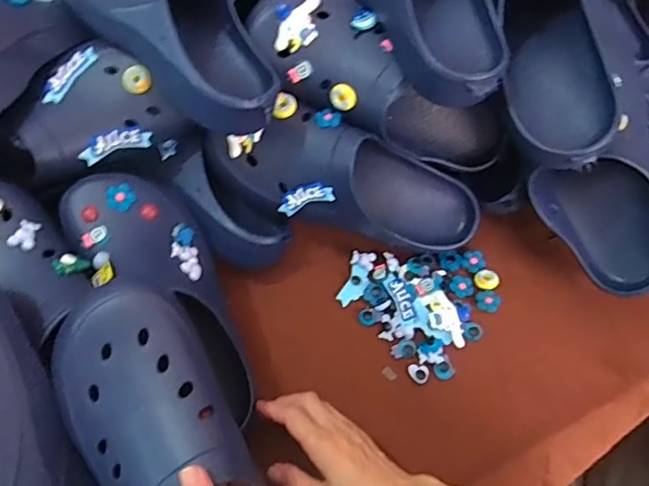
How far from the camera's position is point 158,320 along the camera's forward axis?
0.396m

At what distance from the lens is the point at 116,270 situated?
1.518 ft

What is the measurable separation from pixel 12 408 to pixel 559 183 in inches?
20.75

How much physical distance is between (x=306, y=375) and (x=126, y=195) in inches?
9.97

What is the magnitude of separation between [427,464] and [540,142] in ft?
1.045

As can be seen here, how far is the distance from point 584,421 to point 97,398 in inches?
17.78

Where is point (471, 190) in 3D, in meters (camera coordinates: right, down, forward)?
(0.163, -0.059, 0.595)

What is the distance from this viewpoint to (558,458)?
53.5cm

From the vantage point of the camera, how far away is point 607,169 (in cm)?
52.9

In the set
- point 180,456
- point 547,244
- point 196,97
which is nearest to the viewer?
point 180,456

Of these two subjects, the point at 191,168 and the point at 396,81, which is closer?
the point at 396,81

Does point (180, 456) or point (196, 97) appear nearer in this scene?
point (180, 456)

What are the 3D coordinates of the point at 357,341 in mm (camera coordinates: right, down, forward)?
(34, 103, 568)

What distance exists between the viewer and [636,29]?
59.1 centimetres

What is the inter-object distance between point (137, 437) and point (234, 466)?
7.2 cm

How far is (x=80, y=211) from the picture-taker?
48.8 centimetres

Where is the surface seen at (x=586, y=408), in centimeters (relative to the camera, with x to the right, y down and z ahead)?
(25.9, 16.4, 54.0)

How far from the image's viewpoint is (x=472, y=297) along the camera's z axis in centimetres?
58.3

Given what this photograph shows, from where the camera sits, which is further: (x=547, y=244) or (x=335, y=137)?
(x=547, y=244)

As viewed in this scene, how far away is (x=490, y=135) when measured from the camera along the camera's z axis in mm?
563

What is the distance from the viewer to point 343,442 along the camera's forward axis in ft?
1.458

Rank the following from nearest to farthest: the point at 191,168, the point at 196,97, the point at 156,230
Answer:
the point at 196,97, the point at 156,230, the point at 191,168

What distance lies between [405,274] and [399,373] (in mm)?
107
